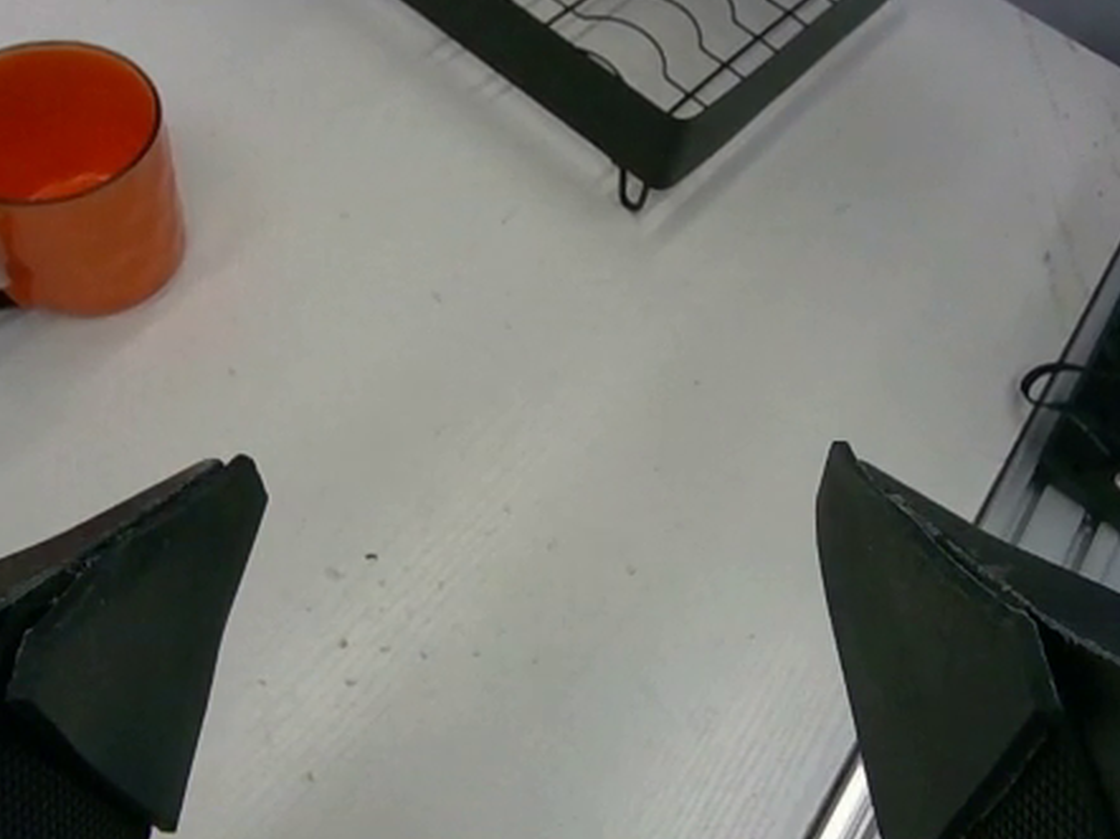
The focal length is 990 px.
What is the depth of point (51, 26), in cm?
52.2
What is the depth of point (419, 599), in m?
0.402
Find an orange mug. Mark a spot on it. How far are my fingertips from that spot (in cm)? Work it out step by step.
Where the fingertips would meet: pixel (524, 531), depth ≈ 14.8 cm
Orange mug: pixel (41, 138), depth ≈ 43.4 cm
Ahead = object depth − fingertip depth = 43.4 − 14.8 = 28.6 cm
Right of the fingertips ≈ -23.0 cm
Down from the fingertips ≈ -12.6 cm
Total distance = √(ahead² + right² + down²) = √(28.6² + (-23.0)² + (-12.6)²) = 38.8 cm
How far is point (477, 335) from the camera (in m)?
0.471
